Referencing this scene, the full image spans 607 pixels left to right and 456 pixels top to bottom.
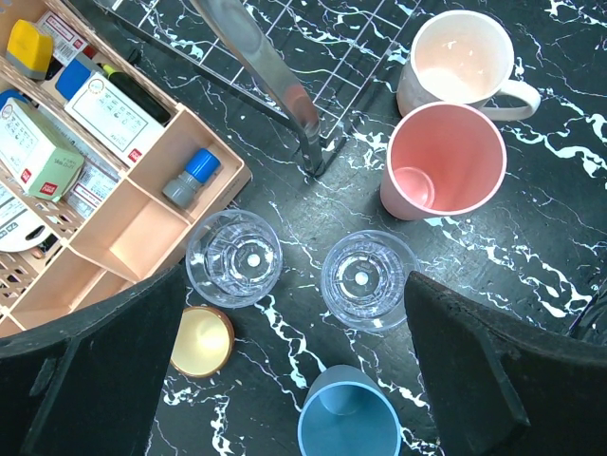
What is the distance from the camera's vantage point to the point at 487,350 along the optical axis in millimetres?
81

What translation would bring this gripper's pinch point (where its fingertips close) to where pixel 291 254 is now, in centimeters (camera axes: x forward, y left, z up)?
(25.3, 0.3, -0.7)

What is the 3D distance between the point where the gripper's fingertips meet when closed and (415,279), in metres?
0.047

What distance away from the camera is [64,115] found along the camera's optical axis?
37.5 centimetres

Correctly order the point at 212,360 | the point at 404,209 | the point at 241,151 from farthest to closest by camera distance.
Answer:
the point at 241,151 > the point at 212,360 > the point at 404,209

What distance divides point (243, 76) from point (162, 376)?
37.9cm

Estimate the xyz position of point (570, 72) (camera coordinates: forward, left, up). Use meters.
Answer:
(0.402, -0.300, 0.173)

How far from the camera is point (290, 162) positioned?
1.357 feet

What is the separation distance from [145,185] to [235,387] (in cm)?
22.6

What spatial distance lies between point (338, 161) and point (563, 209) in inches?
9.57

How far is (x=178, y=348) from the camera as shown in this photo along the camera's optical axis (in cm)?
34.8

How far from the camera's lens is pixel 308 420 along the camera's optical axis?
0.312m

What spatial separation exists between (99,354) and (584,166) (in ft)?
1.561

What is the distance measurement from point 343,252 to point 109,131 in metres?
0.276

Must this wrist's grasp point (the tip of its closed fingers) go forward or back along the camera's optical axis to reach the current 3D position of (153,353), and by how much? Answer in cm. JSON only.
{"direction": "back", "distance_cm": 3.2}

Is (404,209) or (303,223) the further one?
(303,223)

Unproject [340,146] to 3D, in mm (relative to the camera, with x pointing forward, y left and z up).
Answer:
(412, -48, 92)

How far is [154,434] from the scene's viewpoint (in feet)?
1.287

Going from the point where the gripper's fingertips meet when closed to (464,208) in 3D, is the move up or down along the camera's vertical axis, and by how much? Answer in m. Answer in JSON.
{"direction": "up", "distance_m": 0.036}

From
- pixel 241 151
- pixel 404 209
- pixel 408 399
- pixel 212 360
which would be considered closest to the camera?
pixel 404 209

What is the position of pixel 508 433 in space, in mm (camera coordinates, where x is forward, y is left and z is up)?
(74, -43, -41)

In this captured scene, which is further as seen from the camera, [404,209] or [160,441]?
[160,441]

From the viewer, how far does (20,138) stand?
0.372 meters

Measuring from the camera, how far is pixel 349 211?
0.403 metres

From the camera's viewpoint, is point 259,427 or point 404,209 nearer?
point 404,209

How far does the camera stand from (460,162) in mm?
331

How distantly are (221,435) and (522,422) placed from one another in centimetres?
38.5
